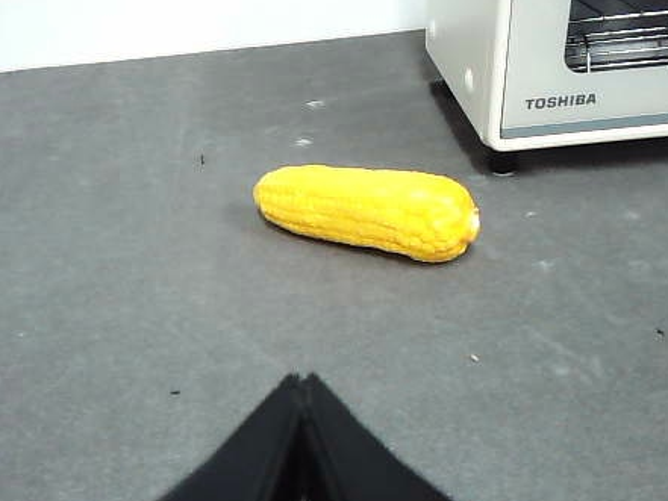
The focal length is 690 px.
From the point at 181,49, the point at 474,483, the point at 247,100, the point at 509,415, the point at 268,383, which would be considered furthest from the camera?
the point at 181,49

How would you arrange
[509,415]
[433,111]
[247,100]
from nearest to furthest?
[509,415] → [433,111] → [247,100]

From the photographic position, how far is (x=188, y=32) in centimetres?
71.7

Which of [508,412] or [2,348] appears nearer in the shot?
[508,412]

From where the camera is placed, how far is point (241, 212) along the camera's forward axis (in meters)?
0.429

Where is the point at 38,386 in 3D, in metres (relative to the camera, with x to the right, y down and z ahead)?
(-0.133, 0.062, 0.305)

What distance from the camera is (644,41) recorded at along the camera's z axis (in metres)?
0.393

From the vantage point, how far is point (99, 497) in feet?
0.830

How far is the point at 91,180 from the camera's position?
47.8cm

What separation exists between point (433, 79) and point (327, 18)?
182 mm

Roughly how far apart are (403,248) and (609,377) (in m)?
0.116

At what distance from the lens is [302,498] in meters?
0.116

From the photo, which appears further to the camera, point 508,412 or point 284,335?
point 284,335

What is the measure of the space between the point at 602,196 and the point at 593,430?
189 mm

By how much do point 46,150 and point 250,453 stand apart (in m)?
0.496

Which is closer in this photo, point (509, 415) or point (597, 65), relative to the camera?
point (509, 415)

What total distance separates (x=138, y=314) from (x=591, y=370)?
0.215m

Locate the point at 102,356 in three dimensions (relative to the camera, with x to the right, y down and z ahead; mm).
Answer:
(-110, 50, 320)

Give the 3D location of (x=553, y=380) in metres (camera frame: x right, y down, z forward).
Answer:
(0.092, 0.055, 0.292)

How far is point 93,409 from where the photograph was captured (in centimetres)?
29.1

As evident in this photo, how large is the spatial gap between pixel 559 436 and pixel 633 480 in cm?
2.9

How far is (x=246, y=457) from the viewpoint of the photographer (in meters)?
0.094

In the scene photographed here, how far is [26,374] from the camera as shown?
312mm
